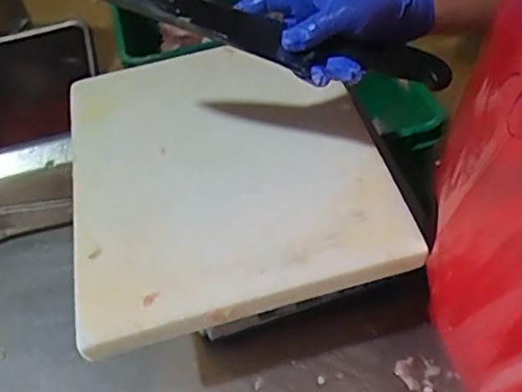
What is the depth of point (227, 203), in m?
0.613
